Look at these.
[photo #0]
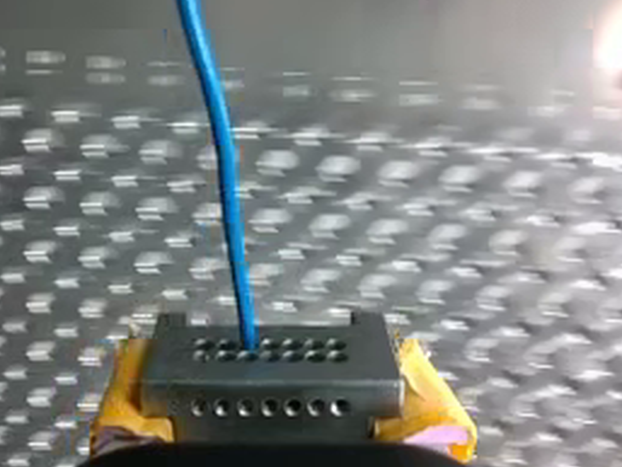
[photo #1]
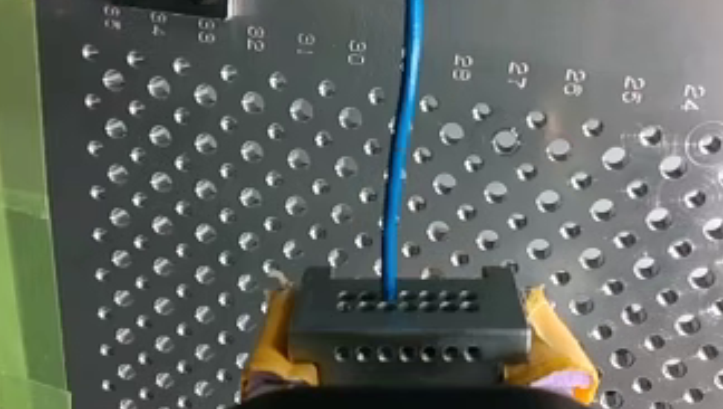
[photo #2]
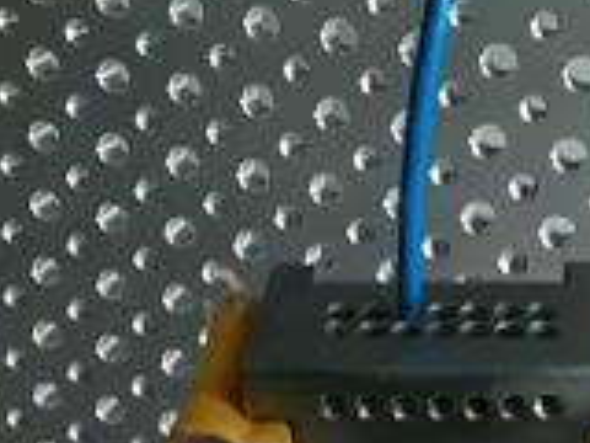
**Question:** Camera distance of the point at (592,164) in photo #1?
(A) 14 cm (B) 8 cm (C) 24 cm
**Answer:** C

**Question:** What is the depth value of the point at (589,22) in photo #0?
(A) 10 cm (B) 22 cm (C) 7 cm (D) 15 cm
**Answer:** B

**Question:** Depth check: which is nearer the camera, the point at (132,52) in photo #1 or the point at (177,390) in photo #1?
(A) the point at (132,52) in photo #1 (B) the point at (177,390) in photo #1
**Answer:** A

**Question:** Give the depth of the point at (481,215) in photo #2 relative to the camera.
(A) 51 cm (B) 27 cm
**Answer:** B

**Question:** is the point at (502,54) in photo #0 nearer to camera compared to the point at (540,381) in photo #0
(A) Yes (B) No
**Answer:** A

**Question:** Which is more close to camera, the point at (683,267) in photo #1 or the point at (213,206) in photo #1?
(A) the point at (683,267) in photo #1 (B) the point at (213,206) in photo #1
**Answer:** A

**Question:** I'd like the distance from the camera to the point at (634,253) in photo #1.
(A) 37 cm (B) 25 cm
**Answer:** B

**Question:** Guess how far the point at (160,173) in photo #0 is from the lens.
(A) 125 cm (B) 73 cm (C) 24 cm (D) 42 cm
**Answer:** C

